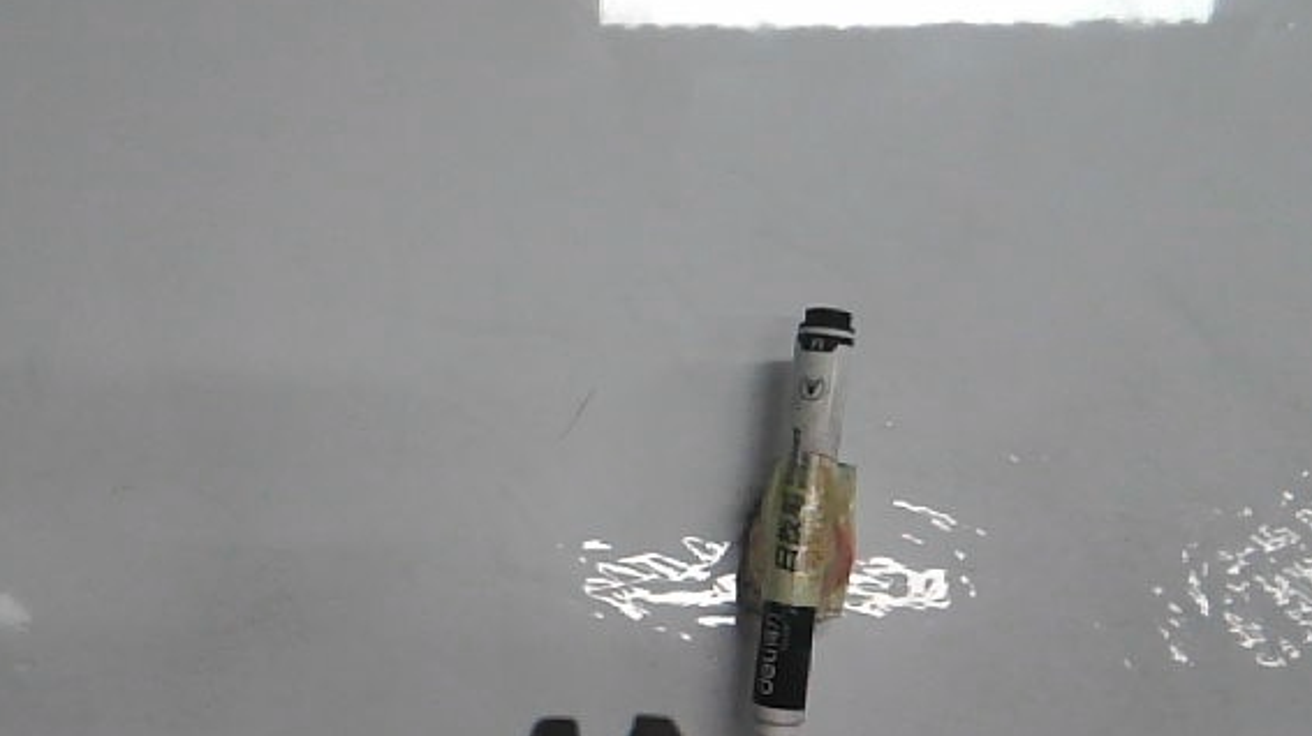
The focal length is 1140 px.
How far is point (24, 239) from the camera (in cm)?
30.9
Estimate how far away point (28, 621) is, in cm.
30.7
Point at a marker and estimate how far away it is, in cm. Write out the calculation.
Pixel: (804, 547)
Opposite edges: (797, 729), (815, 308)
Size in pixels = √((815 - 797)² + (729 - 308)²) = 421 px
Physical size ≈ 11.1 cm
Depth = focal length · physical size / size in pixels = 1140 · 11.1 / 421 = 30.1 cm
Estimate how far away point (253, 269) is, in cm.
31.4
